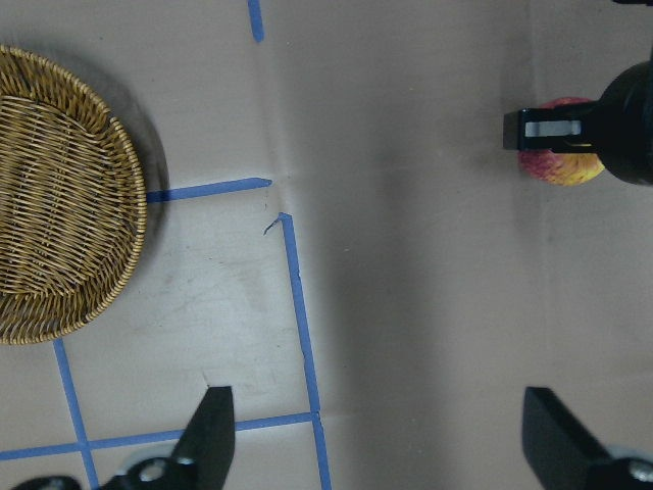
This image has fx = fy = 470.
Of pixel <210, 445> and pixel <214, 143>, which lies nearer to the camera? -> pixel <210, 445>
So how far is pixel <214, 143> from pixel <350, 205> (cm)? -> 13.4 cm
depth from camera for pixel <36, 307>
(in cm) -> 43.3 cm
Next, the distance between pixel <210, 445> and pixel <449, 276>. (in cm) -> 35.6 cm
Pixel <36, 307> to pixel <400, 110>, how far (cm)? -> 37.7 cm
